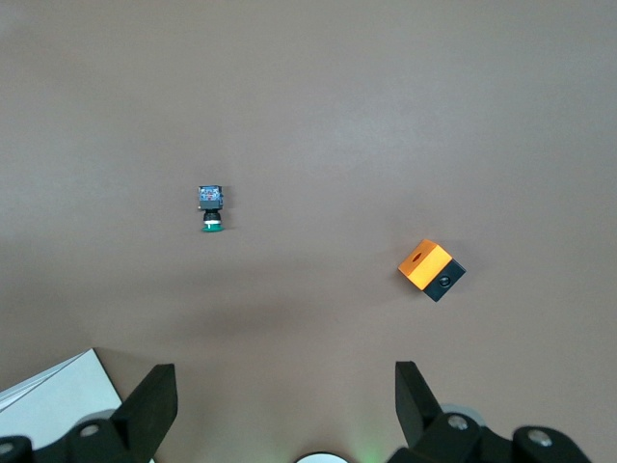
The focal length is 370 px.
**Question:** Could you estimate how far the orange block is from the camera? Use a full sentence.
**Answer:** Looking through the camera, the orange block is about 594 mm away.

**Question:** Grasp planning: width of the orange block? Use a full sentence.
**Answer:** The true width of the orange block is 72 mm.

